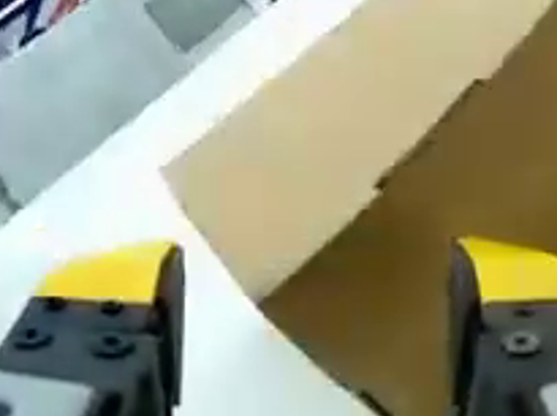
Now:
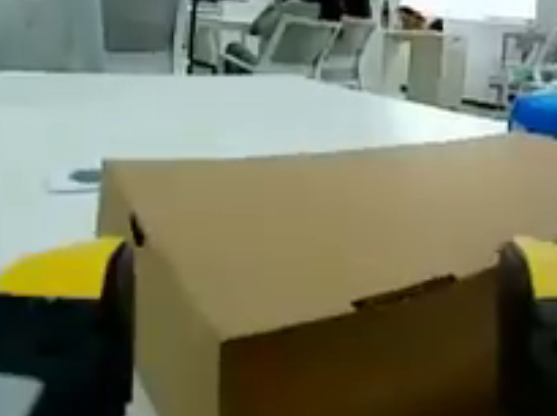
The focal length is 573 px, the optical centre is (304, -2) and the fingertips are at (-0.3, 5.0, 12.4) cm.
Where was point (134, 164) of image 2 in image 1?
[176, 166]
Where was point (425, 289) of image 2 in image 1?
[452, 112]
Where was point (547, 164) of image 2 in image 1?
out of view
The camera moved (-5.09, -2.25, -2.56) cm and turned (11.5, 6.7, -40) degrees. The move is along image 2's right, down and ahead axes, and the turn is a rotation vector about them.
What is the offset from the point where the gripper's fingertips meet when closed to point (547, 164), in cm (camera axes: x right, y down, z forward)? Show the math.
In image 1: out of view, so can't triangulate
Depth by eye ≈ 30.7 cm
Right of the camera ≈ 14.3 cm
Down from the camera ≈ 9.8 cm
From the fingertips = (right, down, depth) - fingertips = (14.3, 9.8, 30.7) - (-0.3, 5.0, 12.4) = (14.6, 4.8, 18.3) cm
If I closed now, would that point be between the fingertips? no
